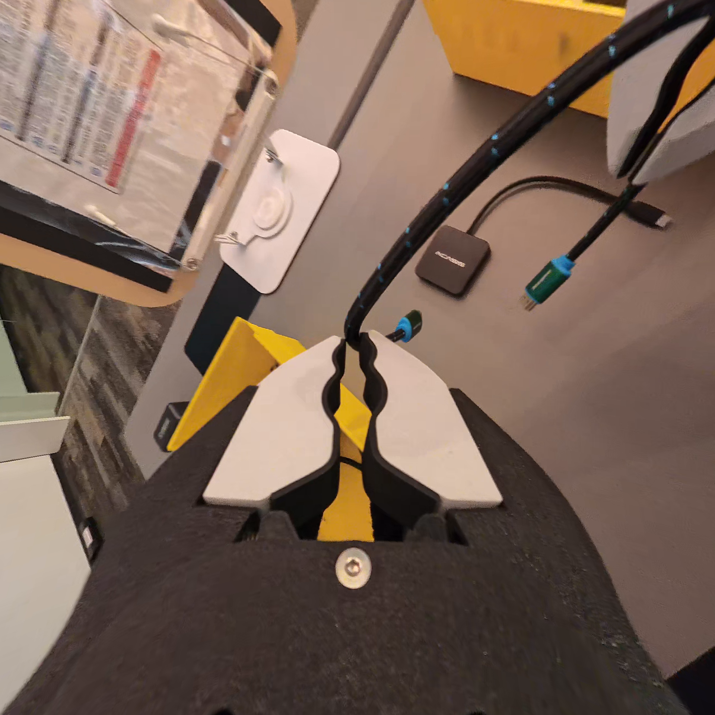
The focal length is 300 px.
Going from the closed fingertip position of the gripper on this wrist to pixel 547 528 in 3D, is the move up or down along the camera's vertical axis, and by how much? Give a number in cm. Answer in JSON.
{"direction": "down", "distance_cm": 4.2}

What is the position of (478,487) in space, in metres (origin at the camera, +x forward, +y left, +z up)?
(0.066, -0.027, -0.029)

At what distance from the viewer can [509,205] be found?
1.006 feet

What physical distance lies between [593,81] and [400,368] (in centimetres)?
8.6

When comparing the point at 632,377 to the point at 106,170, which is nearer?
the point at 632,377

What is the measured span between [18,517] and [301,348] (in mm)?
3204

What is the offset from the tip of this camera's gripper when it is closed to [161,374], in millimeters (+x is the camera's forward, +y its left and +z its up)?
(456, 391, -42)

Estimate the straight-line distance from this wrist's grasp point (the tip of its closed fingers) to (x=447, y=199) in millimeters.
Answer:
76

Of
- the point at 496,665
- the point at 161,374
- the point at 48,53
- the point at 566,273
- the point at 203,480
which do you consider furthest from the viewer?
the point at 161,374

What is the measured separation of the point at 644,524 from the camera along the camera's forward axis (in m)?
0.244

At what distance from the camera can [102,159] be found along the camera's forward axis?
0.881 feet

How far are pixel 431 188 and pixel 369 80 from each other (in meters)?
0.192

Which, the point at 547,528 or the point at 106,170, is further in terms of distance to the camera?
the point at 106,170

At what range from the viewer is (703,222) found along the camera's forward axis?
0.236 metres

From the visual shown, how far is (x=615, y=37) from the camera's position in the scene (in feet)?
0.223

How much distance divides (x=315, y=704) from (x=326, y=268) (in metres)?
0.415

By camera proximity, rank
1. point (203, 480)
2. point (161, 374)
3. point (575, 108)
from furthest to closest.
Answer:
1. point (161, 374)
2. point (575, 108)
3. point (203, 480)

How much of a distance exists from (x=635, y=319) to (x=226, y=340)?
1.322 ft

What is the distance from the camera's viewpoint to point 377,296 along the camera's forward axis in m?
0.114

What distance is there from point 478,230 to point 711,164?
0.172 metres

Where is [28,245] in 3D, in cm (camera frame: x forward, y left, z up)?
(27.6, 30.3, 10.3)

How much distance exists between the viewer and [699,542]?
22.9 centimetres

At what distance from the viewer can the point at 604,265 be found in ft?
0.872

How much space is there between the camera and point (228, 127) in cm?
29.5

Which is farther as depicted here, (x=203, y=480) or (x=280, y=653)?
(x=203, y=480)

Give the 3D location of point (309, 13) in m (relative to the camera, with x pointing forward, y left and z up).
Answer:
(1.410, 0.227, 1.617)

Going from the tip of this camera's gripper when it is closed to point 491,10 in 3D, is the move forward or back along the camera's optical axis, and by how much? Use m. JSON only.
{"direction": "forward", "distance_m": 0.094}
